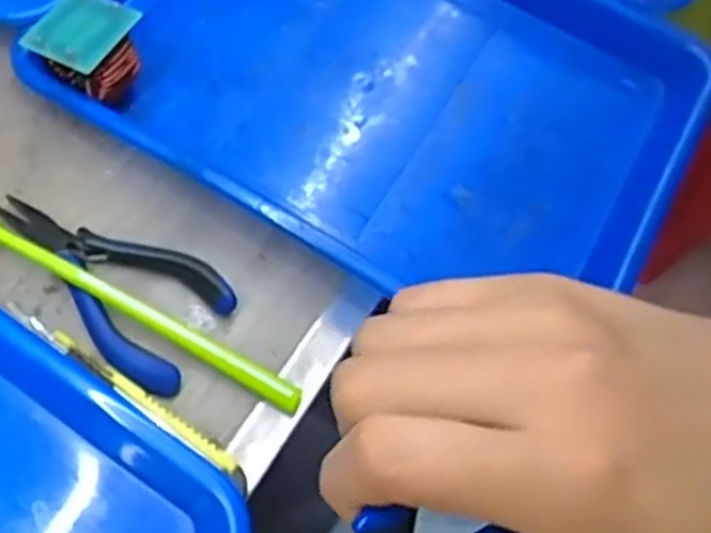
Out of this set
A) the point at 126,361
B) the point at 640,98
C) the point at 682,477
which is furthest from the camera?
the point at 640,98

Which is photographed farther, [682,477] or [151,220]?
[151,220]

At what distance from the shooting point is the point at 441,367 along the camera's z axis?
19.0 cm

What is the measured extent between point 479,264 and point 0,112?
0.268 m

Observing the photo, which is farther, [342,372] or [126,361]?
[126,361]

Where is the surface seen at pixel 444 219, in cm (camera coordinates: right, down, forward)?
(4.4, -2.5, 43.7)

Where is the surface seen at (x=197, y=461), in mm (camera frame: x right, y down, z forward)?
(-66, 80, 335)

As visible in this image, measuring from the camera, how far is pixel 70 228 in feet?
1.284

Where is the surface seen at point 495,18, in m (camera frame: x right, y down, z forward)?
(0.084, -0.154, 0.513)

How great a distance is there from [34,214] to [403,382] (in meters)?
0.266

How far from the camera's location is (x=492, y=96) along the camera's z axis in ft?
1.579

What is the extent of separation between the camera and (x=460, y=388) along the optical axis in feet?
0.606

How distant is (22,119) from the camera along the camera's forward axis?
416 mm

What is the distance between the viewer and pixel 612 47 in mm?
508

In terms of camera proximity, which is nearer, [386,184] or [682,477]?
[682,477]

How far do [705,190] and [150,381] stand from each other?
3.869 ft

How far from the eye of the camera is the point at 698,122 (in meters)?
0.466

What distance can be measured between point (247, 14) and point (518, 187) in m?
0.186

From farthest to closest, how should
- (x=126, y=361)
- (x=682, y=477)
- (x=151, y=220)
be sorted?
(x=151, y=220) > (x=126, y=361) > (x=682, y=477)

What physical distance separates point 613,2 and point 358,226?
0.721 ft

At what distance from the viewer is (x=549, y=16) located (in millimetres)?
509

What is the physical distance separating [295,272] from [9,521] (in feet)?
0.572

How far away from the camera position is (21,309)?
370mm
